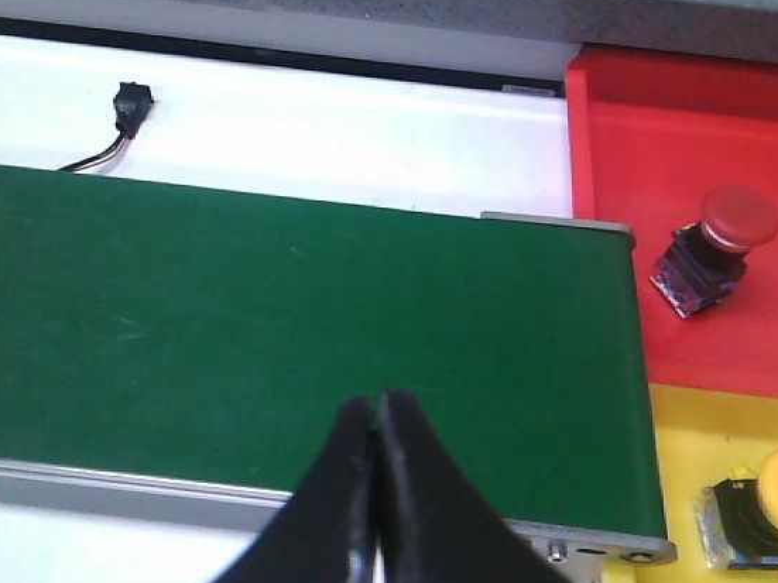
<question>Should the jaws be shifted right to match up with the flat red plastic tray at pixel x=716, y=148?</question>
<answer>yes</answer>
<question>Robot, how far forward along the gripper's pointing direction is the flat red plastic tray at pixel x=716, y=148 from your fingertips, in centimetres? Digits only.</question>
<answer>36.7</answer>
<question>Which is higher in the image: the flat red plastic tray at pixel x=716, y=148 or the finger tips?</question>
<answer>the flat red plastic tray at pixel x=716, y=148</answer>
